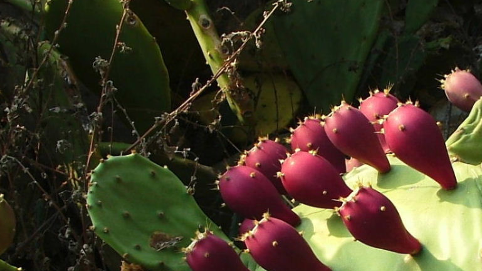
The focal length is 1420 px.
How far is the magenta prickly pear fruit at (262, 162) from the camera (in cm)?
86.5
